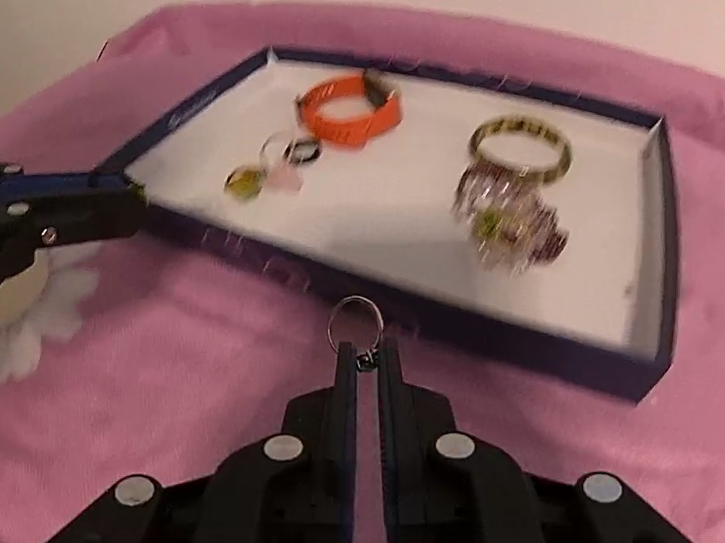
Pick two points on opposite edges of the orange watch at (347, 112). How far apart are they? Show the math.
True size ≈ 6.4 cm
Edge pixels: (303, 124), (400, 99)
Apparent size = √((400 - 303)² + (124 - 99)²) = 100 px
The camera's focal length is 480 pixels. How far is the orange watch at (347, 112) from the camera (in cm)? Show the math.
Depth = focal length × true size / apparent size = 480 × 6.4 / 100 = 30.7 cm
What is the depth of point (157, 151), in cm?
28.6
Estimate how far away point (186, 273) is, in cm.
22.8
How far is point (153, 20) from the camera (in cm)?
49.3
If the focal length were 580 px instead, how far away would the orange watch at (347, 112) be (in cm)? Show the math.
Depth = focal length × true size / apparent size = 580 × 6.4 / 100 = 37.1 cm
